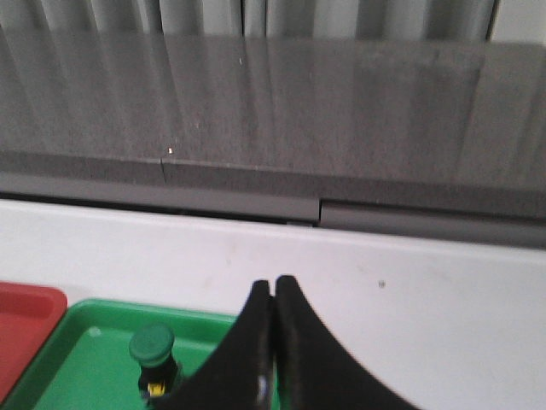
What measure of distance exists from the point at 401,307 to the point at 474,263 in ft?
0.439

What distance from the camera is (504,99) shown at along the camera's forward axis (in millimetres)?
737

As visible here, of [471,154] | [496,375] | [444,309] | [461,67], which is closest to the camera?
[496,375]

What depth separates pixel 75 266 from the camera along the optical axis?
559mm

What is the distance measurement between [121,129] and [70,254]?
0.211 meters

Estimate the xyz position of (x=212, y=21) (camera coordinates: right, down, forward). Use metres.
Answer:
(-0.141, -0.426, 1.041)

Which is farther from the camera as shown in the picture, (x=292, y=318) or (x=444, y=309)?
(x=444, y=309)

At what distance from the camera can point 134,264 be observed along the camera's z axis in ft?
1.842

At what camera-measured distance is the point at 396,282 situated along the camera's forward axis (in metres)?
0.527

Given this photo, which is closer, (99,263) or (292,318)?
(292,318)

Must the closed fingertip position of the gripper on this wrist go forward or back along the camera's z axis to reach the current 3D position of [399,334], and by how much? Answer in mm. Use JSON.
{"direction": "forward", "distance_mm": 347}

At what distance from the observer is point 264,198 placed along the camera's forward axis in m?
0.608

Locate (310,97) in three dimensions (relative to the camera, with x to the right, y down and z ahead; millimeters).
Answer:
(73, -175, 757)

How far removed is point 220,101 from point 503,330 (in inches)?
21.67

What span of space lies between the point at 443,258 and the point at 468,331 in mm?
116

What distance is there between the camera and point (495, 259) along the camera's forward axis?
557 mm

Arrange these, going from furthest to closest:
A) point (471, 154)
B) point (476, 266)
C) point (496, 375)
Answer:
point (471, 154)
point (476, 266)
point (496, 375)

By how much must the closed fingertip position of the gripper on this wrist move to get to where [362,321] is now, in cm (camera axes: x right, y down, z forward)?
(10.1, 11.1, 36.1)

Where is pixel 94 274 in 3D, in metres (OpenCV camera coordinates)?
(-0.228, 0.103, 0.548)

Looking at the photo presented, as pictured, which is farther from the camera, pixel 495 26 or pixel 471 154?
pixel 495 26

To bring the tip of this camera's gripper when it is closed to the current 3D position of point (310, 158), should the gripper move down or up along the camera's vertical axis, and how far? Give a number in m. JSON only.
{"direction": "up", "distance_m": 0.083}

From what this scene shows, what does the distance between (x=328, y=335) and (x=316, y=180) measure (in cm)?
48.2

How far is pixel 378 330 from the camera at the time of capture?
1.537 ft

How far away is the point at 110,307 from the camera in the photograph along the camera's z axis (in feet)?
1.536

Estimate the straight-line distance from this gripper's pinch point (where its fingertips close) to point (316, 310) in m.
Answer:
0.393

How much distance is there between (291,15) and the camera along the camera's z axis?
1020 millimetres

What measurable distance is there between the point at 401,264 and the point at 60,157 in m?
0.497
